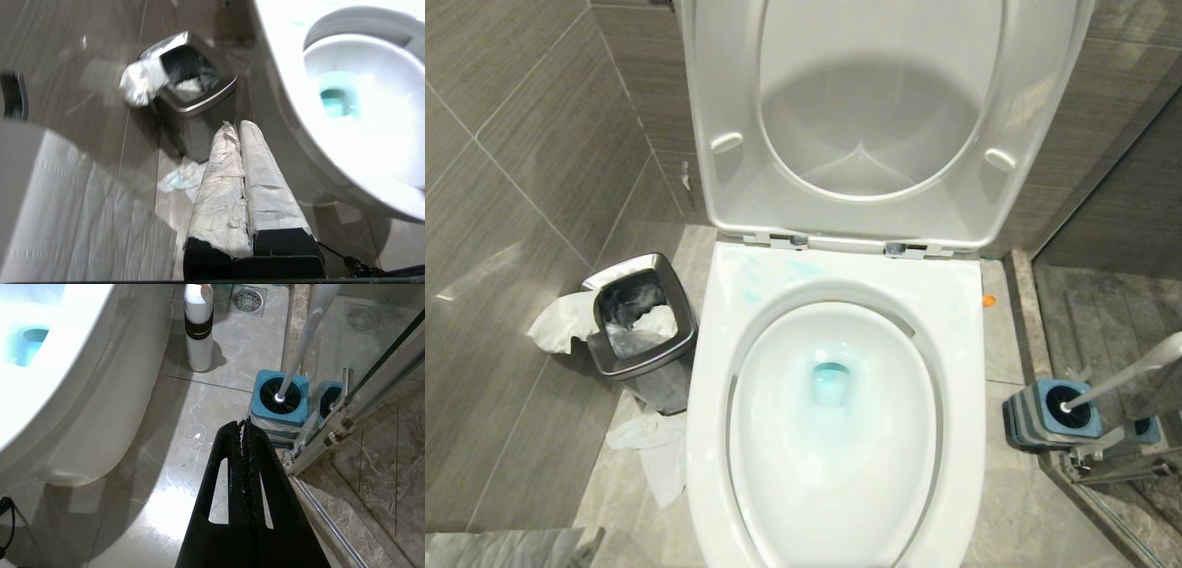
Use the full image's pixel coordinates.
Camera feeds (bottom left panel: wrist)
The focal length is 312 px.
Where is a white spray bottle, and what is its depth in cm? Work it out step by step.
Position in the image: (199, 321)
Endpoints: (184, 321), (212, 322)
Size in the image = sqrt((212 - 184)**2 + (322 - 321)**2) = 28 px
Actual size ~ 5.7 cm
Distance from the camera = focal length * actual size / size in the image = 312 * 5.7 / 28 = 63.5 cm
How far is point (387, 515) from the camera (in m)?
0.66
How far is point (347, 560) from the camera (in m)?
0.61
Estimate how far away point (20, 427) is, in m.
0.30
